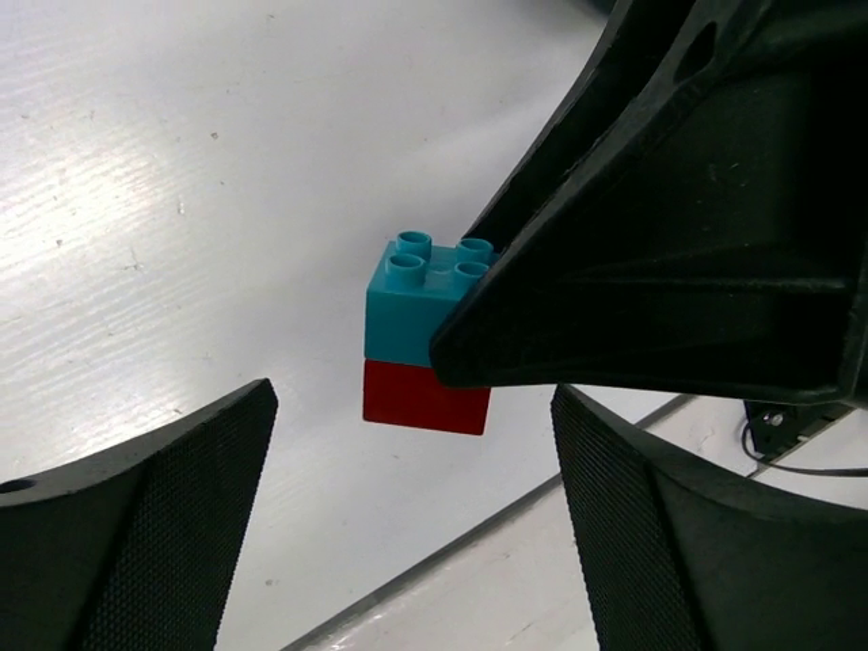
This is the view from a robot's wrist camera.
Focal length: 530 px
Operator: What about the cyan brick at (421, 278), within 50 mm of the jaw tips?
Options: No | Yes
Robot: Yes
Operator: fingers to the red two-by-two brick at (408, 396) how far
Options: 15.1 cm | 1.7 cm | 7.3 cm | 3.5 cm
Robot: 1.7 cm
